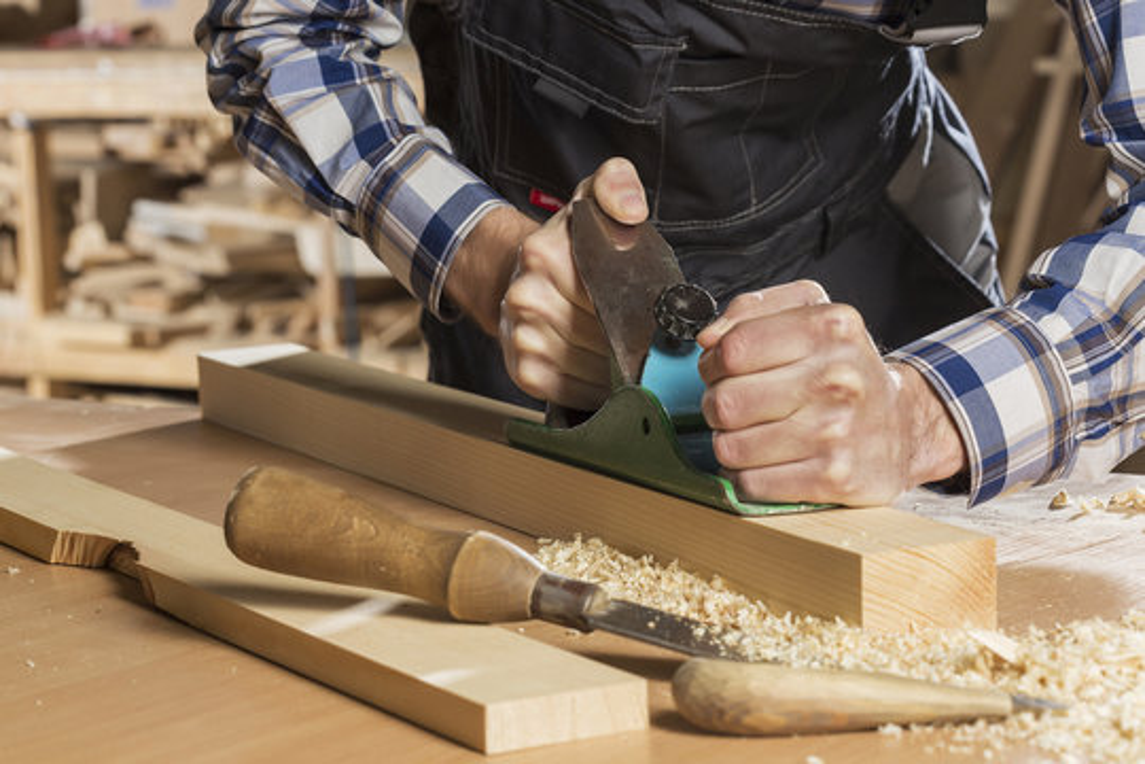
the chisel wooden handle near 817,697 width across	2.5 cm
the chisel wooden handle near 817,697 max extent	14.3 cm
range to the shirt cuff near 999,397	118.9 cm
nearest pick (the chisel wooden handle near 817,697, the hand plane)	the chisel wooden handle
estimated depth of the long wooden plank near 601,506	119.2 cm
